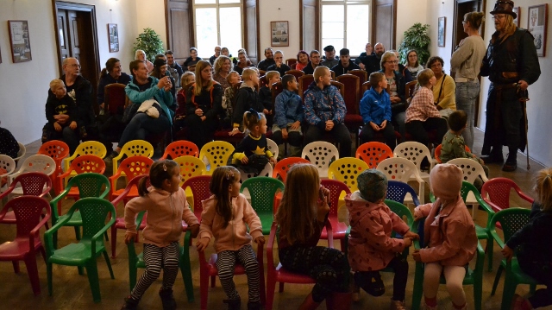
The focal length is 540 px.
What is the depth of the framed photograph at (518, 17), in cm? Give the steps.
Endpoints: (517, 6), (517, 27)
True size ≈ 27.2 cm
Size in pixels = 27 - 6 = 21 px
Distance = focal length · true size / size in pixels = 540 · 27.2 / 21 = 699.4 cm
